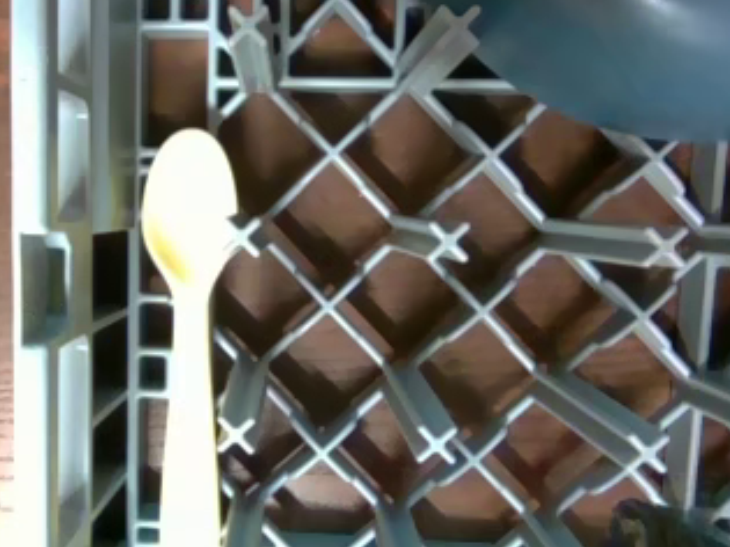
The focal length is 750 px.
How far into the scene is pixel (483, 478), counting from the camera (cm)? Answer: ~29.7 centimetres
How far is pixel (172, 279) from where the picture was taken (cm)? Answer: ~25.2 centimetres
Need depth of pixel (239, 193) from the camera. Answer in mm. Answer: ~278 millimetres
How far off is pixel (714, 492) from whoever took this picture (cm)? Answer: ~29.7 centimetres
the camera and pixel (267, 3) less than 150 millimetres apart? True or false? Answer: false
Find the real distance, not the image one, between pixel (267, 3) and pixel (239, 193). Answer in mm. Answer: ~67 millimetres
